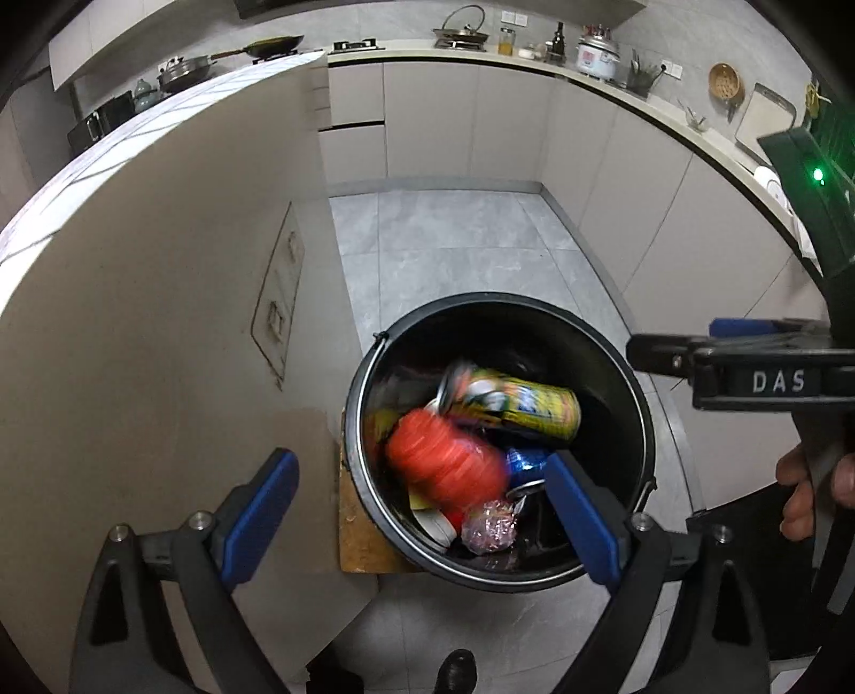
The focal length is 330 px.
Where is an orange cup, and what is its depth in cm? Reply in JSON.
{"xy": [445, 467], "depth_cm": 28.5}
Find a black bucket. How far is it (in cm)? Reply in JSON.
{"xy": [638, 406], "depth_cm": 22.9}
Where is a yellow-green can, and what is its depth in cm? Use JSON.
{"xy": [521, 409], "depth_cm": 27.5}
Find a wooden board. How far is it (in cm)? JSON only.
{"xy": [361, 533], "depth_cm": 40.5}
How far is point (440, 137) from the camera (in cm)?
132.6
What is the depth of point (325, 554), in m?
0.312
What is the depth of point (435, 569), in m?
0.180
